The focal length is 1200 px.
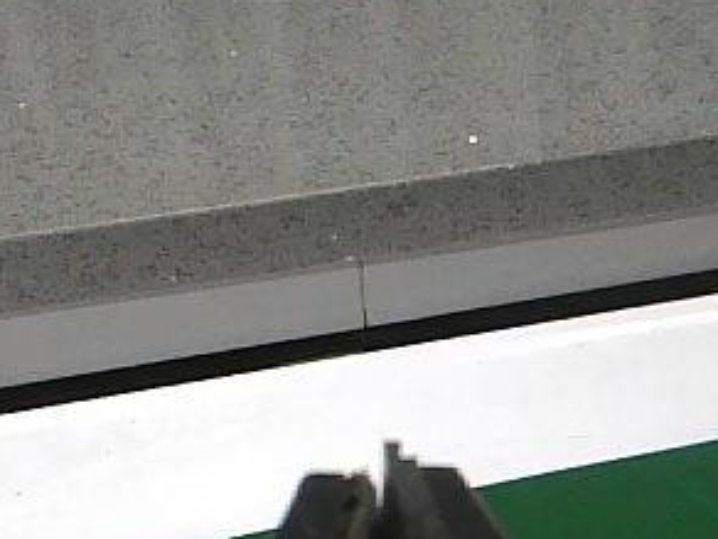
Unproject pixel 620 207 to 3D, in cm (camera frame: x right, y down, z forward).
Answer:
(12.9, -3.0, 59.2)

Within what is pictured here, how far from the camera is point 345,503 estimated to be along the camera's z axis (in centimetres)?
10.8

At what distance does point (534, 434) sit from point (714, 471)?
139mm

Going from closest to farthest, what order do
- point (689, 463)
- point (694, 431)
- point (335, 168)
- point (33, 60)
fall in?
point (689, 463) < point (694, 431) < point (335, 168) < point (33, 60)

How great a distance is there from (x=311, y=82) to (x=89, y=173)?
0.460 ft

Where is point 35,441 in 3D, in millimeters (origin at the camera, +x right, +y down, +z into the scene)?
(-153, 81, 573)

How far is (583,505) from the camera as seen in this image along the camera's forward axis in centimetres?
40.7

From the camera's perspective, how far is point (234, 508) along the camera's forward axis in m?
0.523

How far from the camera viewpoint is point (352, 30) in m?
0.725

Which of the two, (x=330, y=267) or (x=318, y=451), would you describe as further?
(x=330, y=267)

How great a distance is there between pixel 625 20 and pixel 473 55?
9.8cm

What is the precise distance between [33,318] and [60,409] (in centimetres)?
4.8

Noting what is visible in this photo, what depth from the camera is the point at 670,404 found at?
1.823 ft

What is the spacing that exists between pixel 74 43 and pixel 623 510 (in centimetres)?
48.4

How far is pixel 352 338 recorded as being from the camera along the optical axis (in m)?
0.618

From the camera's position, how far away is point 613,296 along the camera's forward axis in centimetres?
62.7

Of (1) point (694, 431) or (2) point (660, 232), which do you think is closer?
(1) point (694, 431)

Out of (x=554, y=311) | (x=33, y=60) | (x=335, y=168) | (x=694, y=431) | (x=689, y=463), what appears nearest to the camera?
(x=689, y=463)

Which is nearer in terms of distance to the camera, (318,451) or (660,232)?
(318,451)

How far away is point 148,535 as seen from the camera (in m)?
0.514

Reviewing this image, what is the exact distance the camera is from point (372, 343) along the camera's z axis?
0.620 meters

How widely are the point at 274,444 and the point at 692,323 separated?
8.66 inches

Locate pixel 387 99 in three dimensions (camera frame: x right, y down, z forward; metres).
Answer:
(0.015, -0.090, 0.640)
